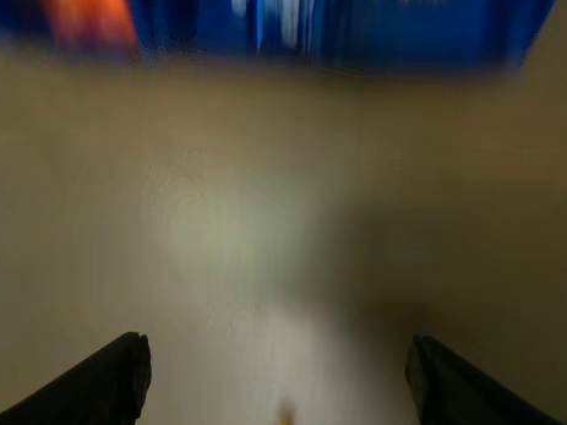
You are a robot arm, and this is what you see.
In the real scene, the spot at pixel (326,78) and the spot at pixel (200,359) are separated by 0.210 metres, point to point.
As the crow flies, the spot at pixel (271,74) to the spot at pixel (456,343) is 0.218 metres.
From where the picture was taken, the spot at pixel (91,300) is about 0.280 metres away.
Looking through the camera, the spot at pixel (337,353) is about 0.257 metres away.
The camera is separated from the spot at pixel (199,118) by 0.287 metres.
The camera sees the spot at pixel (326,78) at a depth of 0.280 metres.
